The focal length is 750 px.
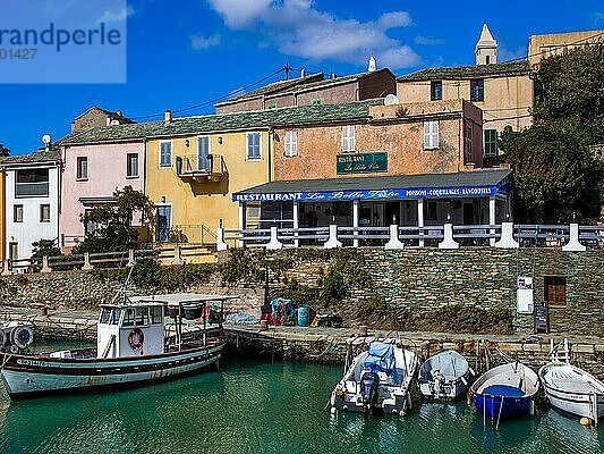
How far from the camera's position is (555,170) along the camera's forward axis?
34.0 metres

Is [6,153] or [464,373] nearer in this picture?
[464,373]

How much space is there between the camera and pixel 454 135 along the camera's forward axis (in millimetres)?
32838

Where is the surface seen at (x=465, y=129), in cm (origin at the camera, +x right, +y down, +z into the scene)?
(713, -424, 3284)

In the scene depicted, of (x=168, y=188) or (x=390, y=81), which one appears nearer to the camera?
(x=168, y=188)

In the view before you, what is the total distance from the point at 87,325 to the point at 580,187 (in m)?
23.0

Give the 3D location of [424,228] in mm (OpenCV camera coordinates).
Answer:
(4529, 63, 27789)

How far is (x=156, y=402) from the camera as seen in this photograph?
2187cm

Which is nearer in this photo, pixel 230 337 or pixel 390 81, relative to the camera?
pixel 230 337

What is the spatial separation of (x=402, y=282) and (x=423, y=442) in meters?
10.5

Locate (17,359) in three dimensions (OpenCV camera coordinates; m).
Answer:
(-7.98, 3.70, 20.97)

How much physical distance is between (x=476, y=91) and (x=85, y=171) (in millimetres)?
22732

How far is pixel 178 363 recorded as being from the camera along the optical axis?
24.1 m

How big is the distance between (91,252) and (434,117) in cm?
1741

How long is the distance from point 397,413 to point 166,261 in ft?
62.0

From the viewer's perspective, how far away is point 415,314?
2735cm

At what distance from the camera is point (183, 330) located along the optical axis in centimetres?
2729

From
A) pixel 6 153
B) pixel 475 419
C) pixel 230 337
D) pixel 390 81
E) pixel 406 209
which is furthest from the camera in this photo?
pixel 6 153

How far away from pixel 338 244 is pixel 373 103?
9577mm

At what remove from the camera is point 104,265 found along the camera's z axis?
35392mm

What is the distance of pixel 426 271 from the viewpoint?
1084 inches

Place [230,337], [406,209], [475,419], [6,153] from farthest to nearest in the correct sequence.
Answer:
[6,153]
[406,209]
[230,337]
[475,419]

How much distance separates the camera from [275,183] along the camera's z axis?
35522 millimetres
